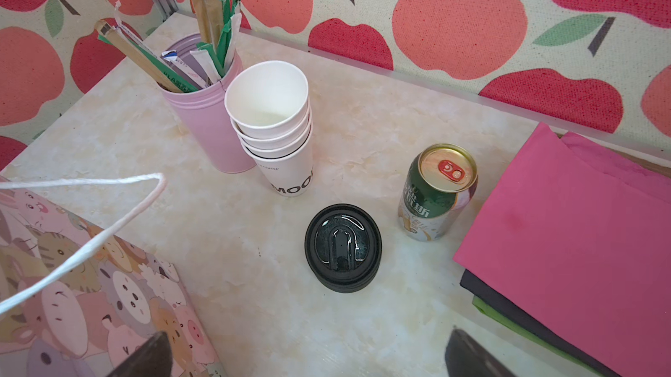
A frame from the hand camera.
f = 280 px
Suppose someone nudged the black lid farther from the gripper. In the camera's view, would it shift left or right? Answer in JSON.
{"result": "right"}

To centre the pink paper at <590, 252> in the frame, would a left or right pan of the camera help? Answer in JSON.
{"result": "right"}

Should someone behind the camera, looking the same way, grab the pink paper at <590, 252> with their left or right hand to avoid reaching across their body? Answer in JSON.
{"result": "right"}

